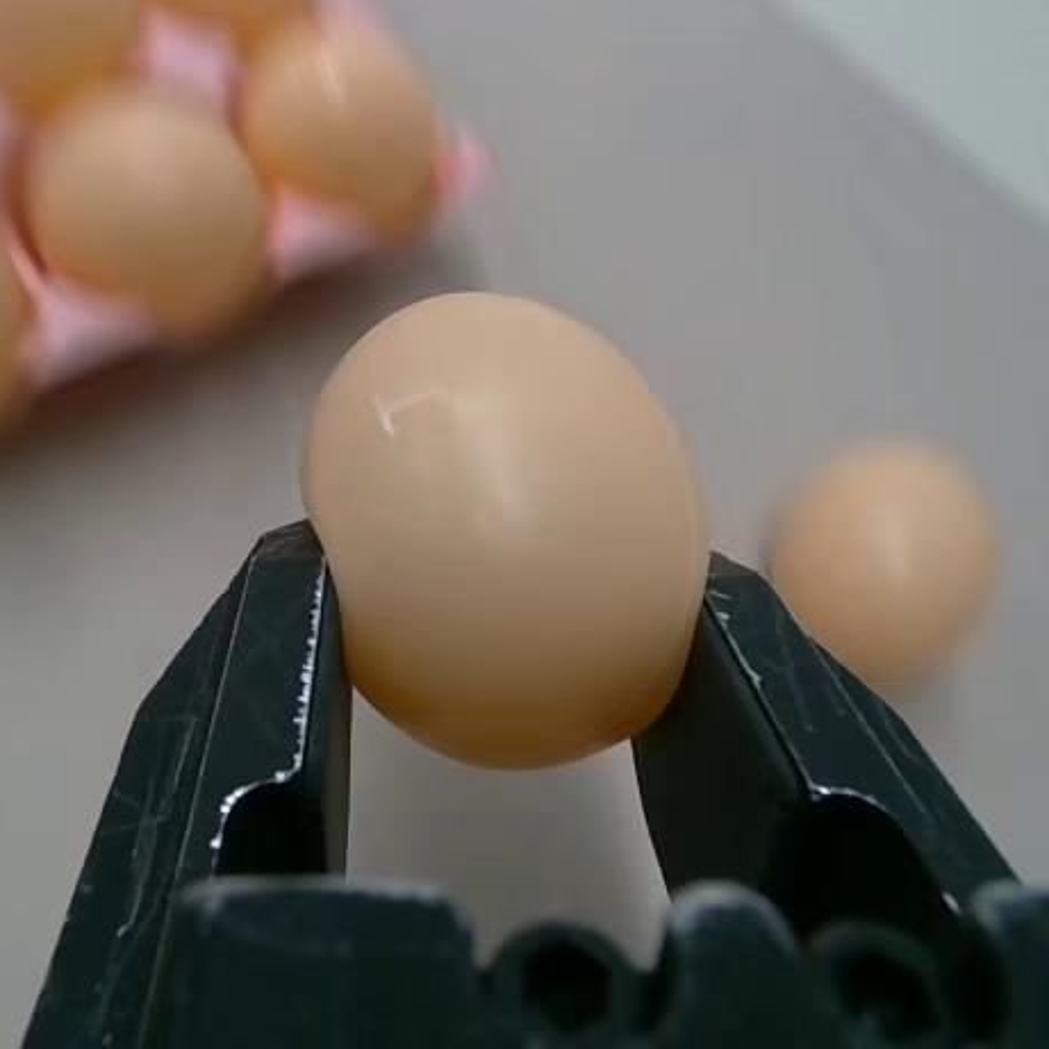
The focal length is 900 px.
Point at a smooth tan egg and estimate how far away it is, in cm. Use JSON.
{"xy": [504, 504], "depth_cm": 7.1}
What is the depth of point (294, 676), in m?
0.064
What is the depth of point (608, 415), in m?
0.077
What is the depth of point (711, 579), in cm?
7.7
